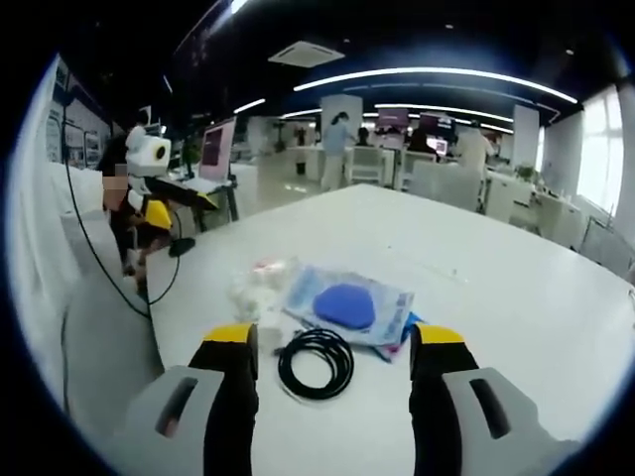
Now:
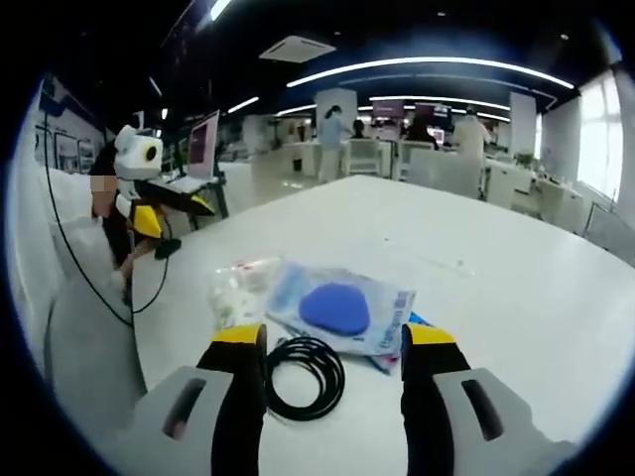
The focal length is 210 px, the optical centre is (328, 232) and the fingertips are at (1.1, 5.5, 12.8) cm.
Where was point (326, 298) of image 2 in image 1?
[338, 297]
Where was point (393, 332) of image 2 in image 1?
[395, 327]
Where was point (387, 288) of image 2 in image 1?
[391, 289]
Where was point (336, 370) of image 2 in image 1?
[346, 358]
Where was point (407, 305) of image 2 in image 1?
[407, 304]
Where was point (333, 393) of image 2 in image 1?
[343, 377]
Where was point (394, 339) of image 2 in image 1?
[396, 333]
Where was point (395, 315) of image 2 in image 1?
[396, 313]
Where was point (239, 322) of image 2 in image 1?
[264, 315]
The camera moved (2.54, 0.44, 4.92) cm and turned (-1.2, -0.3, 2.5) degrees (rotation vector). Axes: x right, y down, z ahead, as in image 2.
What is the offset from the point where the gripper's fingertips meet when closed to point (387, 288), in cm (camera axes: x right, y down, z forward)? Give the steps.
Same point in image 1: (391, 289)
Lens distortion: small
Corrected for the turn = (391, 289) rotated by (1.2, 0.3, -2.5) degrees = (394, 282)
Parallax in x = 394 - 387 = 7 px, too small to triangulate
Depth by eye: about 29.1 cm
Right of the camera: about 8.6 cm
Down from the camera: about 8.2 cm
From the fingertips = (right, down, depth) - fingertips = (8.6, 8.2, 29.1) - (1.1, 5.5, 12.8) = (7.5, 2.7, 16.3) cm
If I closed now, would that point be between the fingertips? no
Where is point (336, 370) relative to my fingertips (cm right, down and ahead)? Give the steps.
Same point in image 1: (346, 358)
Lens distortion: too large to triangulate
Depth by eye: about 22.1 cm
Right of the camera: about 1.1 cm
Down from the camera: about 17.3 cm
From the fingertips = (right, down, depth) - fingertips = (1.1, 17.3, 22.1) - (1.1, 5.5, 12.8) = (0.0, 11.8, 9.3) cm
If I closed now, would that point be between the fingertips? no
